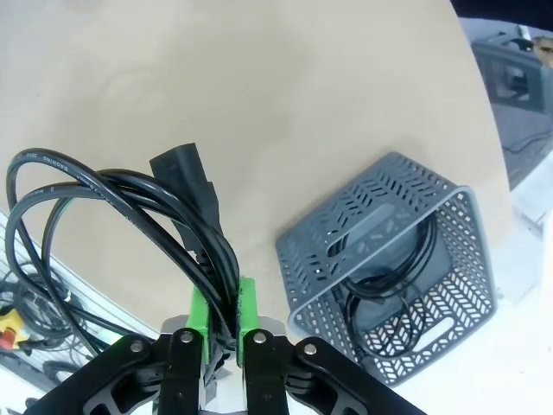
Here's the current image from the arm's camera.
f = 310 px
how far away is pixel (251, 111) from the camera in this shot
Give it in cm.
31.0 cm, roughly.

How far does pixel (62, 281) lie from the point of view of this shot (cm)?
The camera is 36.2 cm from pixel (62, 281).

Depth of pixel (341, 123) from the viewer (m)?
It's roughly 0.336 m from the lens.

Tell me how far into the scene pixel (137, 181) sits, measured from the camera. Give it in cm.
Somewhere near 11.1 cm.

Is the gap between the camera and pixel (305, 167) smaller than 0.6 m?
yes

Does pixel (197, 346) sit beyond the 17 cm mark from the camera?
no

